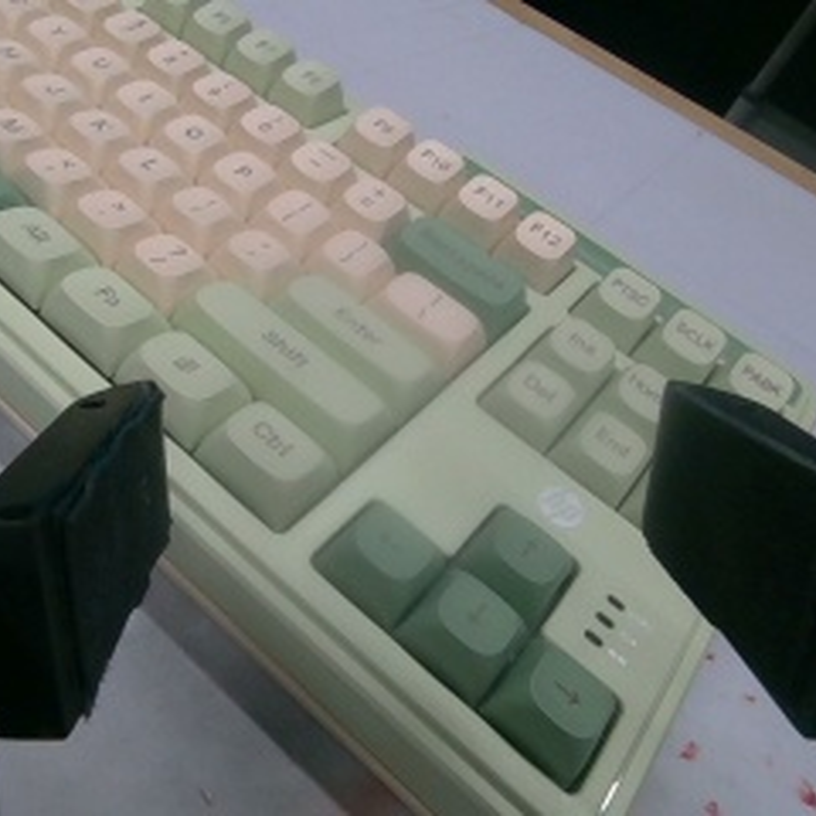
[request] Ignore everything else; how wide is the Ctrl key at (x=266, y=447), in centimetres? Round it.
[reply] 2 cm.
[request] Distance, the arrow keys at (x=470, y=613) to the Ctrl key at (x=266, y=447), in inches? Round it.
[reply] 2 in.
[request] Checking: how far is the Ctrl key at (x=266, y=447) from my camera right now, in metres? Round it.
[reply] 0.14 m.
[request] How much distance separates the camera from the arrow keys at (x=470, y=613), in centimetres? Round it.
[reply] 13 cm.
